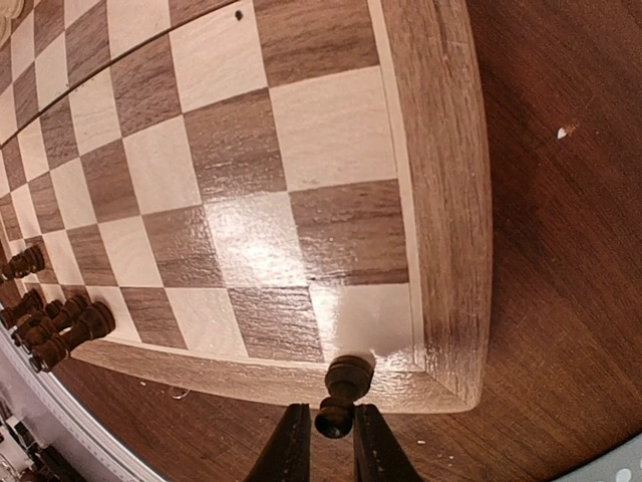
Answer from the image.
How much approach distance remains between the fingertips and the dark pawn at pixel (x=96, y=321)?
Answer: approximately 0.044 meters
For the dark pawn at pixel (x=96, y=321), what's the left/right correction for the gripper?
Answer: left 0.111 meters
